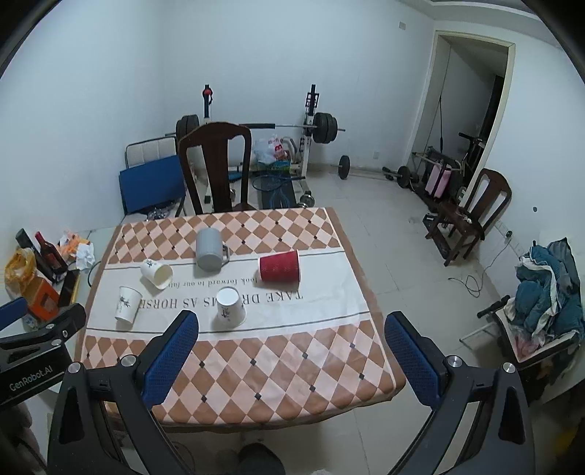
Input: Judge whether the red cup seen at (x=280, y=266) lies more than 0.3 meters away from the camera. Reply YES or NO.
Output: YES.
Input: Which sits in front relative to the camera, the surface at (x=357, y=214) or the upside-down white cup seen at (x=230, y=306)?
Output: The upside-down white cup seen at (x=230, y=306) is nearer.
Input: How far is the surface at (x=388, y=186) from me, looking through this camera?
Output: Roughly 2.57 meters from the viewpoint.
Input: How far does the surface at (x=431, y=322) lie from the point of view of this shot?
Output: About 1.28 meters.
Input: What is the distance between the upside-down white cup seen at (x=230, y=306) and the surface at (x=357, y=214), measured point to point?
Output: Roughly 1.83 meters.
Input: What's the camera's distance to the surface at (x=468, y=326)?
Output: That's 1.25 meters.
